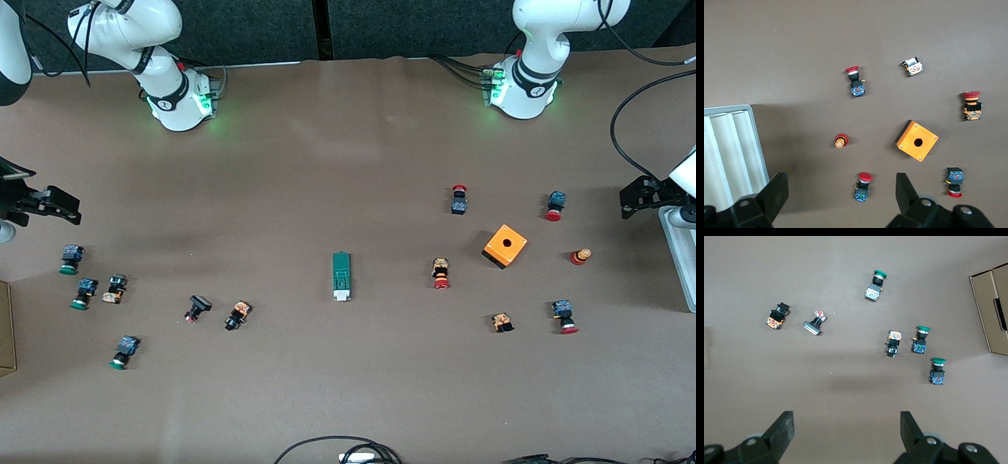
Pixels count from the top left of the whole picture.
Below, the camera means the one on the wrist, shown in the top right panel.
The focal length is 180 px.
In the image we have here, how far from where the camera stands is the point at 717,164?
0.397m

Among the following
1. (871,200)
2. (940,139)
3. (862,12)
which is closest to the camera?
(862,12)

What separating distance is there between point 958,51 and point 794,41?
1.467ft

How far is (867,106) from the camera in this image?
1.701 ft

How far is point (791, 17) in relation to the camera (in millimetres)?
499

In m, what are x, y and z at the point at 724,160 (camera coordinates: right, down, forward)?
(-0.311, 0.103, 0.426)

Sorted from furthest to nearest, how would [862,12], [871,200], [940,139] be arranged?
[871,200]
[940,139]
[862,12]

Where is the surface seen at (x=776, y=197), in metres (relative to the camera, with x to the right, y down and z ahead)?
(-0.057, 0.057, 0.127)

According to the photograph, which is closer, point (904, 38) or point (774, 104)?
point (904, 38)

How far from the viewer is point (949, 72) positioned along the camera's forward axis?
1.629ft

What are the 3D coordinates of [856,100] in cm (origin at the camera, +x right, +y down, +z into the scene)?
(-0.2, -4.4, 51.8)

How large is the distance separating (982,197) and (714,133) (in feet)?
2.369

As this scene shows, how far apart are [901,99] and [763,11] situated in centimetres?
45.0

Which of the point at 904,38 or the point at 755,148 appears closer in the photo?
the point at 904,38

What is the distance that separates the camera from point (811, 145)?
1.776 feet

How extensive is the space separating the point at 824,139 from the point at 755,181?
22.3cm

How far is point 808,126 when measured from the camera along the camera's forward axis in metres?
0.534

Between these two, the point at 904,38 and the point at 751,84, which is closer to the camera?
the point at 904,38

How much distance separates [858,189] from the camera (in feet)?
1.715

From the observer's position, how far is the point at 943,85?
50.1 cm

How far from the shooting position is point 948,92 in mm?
503

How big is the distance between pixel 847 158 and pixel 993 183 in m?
0.431

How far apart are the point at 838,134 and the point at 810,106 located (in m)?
0.114
